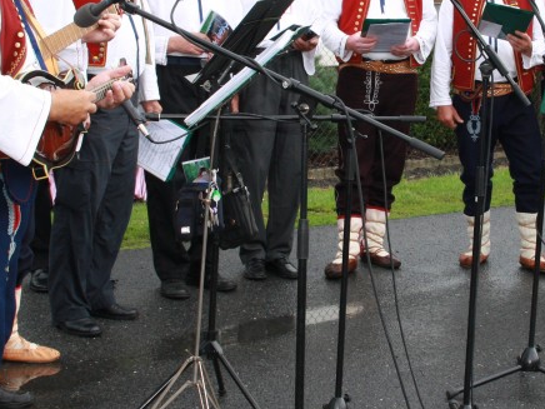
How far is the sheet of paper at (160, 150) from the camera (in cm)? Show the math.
Endpoints: (171, 120), (147, 173)
Real span: about 29.2 cm
Apparent span = sqrt((171 - 147)^2 + (173 - 120)^2) = 58 px
Focal length: about 1170 px
Depth = focal length * real span / apparent span = 1170 * 29.2 / 58 = 589.0 cm
